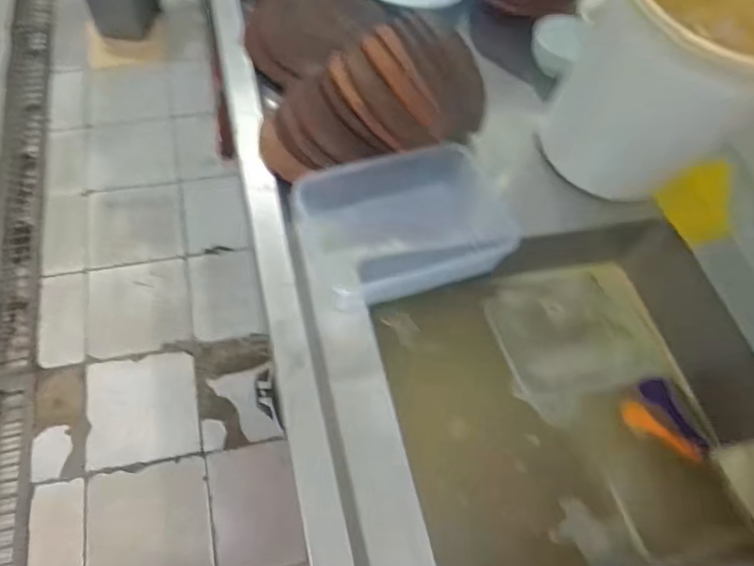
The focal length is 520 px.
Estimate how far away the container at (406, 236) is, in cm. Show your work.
Edge pixels: (304, 252), (506, 203)
Actual span: about 26.7 cm
Span in the image = sqrt((506 - 304)^2 + (252 - 203)^2) = 208 px
Distance = focal length * actual span / span in the image = 520 * 26.7 / 208 = 66.8 cm
